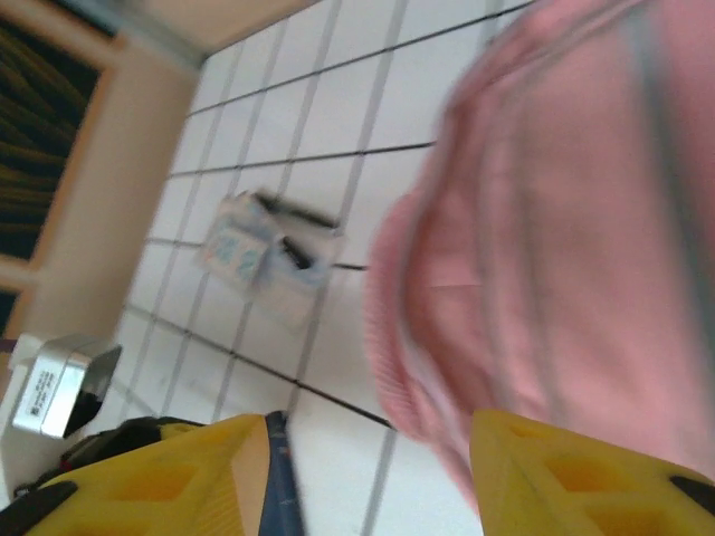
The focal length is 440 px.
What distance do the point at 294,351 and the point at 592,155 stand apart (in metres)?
0.261

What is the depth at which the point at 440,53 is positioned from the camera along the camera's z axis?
1.139ft

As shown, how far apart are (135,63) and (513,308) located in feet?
2.405

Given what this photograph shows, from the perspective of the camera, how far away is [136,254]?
0.675 metres

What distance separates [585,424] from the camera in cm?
16.3

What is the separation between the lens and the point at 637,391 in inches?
6.10

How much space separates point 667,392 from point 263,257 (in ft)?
1.122

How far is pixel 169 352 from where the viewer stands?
0.510m

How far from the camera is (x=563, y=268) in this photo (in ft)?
0.617

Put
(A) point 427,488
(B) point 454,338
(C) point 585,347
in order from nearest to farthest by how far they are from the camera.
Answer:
(C) point 585,347
(B) point 454,338
(A) point 427,488

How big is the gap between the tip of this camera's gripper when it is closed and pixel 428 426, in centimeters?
12.5

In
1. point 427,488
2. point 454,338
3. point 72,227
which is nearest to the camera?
point 454,338

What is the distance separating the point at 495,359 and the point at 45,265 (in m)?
0.667

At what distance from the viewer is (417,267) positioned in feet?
0.766

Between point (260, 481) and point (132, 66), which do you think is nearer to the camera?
point (260, 481)

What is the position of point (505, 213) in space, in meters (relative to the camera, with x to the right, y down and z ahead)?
(0.073, -0.029, 0.216)

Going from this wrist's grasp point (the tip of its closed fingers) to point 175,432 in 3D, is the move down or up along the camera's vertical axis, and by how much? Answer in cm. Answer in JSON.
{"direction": "down", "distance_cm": 6.5}

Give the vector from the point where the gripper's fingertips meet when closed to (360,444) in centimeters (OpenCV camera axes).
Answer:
(0.0, 8.2, 20.5)

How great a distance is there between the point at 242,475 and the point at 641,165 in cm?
18.6

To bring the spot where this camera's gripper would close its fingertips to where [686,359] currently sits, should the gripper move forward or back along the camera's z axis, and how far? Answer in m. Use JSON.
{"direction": "forward", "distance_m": 0.055}

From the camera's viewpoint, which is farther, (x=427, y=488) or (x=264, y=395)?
(x=264, y=395)

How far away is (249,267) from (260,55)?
304mm

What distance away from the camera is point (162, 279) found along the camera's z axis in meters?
0.574

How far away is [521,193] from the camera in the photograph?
21.1 centimetres

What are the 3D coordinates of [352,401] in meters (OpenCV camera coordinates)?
(-0.003, 0.091, 0.312)

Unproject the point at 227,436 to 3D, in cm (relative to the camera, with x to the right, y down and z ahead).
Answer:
(-2.3, 2.9, 7.9)

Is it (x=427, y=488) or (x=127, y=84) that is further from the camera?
(x=127, y=84)
